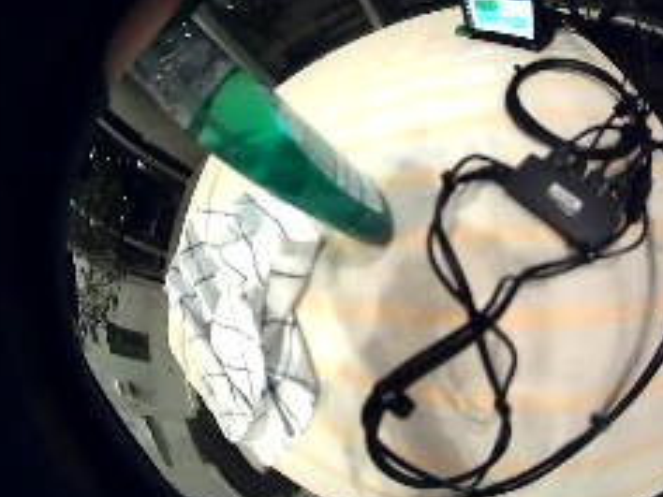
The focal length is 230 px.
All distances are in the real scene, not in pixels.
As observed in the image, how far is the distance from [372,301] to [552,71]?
33.2cm

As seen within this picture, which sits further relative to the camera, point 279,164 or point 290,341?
point 290,341

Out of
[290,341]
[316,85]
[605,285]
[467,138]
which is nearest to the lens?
[605,285]

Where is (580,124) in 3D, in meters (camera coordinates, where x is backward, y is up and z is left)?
(-0.099, 0.115, -0.219)

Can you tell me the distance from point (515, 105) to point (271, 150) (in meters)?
0.219

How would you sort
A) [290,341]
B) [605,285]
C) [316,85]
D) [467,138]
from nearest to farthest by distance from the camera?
[605,285] < [467,138] < [290,341] < [316,85]

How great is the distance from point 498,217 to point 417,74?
0.806 feet

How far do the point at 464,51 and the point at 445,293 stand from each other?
0.324 m

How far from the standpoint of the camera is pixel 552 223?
4.20 inches

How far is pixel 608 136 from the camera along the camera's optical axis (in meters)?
0.077

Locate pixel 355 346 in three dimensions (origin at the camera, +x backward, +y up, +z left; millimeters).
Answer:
(-209, -93, -17)

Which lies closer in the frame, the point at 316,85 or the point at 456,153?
the point at 456,153

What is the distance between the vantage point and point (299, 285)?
0.257 m

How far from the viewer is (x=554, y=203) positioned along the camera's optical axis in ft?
0.343

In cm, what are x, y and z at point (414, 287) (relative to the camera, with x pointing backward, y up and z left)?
(-18.1, -3.4, -6.7)

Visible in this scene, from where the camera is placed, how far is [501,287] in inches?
4.96

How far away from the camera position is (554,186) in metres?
0.105

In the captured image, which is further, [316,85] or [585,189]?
[316,85]

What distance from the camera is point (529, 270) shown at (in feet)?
0.363

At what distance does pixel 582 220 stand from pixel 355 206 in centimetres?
16.7

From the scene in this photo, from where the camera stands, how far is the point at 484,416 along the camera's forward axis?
0.120m

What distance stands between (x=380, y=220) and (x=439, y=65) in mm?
248

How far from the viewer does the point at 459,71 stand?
19.9cm
